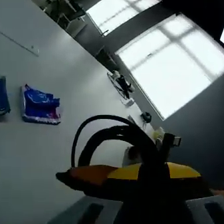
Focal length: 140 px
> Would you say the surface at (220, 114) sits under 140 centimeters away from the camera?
No
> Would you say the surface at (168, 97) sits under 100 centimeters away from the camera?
No
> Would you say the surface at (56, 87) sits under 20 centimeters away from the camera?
No
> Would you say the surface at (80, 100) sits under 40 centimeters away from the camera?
No
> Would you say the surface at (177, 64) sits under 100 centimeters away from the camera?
No
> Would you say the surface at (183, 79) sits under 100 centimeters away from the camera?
No
